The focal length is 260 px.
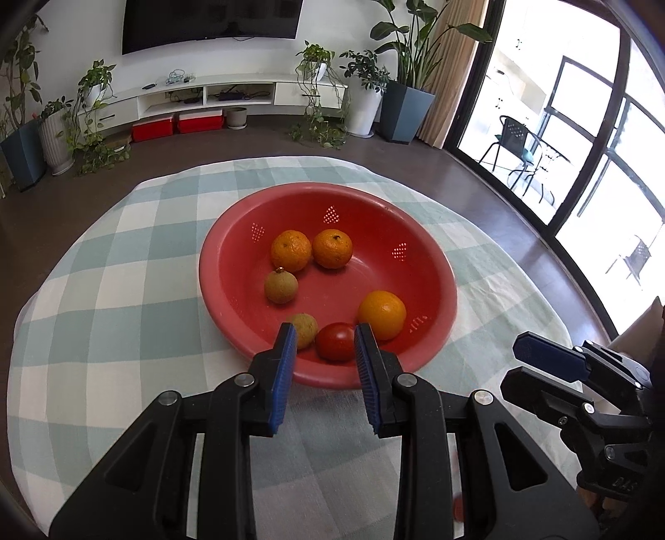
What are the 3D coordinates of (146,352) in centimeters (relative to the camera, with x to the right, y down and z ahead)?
(-13.8, 6.7, 15.6)

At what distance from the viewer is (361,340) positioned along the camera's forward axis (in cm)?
10.6

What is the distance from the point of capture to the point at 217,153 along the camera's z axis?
1375mm

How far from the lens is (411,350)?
5.70 inches

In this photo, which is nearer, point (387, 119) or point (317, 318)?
point (317, 318)

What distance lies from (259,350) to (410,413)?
0.09 metres

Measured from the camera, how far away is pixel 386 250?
25.1 cm

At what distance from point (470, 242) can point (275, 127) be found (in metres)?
1.88

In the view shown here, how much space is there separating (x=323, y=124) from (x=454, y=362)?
1883 mm

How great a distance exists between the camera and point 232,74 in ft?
4.91

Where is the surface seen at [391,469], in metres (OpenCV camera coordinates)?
(0.047, 0.143, 0.134)

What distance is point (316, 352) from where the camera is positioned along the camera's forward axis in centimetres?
18.2

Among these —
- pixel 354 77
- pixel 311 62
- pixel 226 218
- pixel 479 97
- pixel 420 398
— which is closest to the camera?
pixel 420 398

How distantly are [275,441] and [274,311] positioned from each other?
0.344 ft

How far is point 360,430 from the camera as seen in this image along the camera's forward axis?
153 millimetres

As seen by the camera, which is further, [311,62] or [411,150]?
[411,150]

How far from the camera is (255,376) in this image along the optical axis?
0.263 ft

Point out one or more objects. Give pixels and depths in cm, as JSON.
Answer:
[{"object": "green-white checked cloth", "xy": [124, 290], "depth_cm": 18.4}, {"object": "red bowl", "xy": [233, 266], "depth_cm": 18.8}, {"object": "red tomato", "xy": [336, 341], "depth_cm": 17.2}]
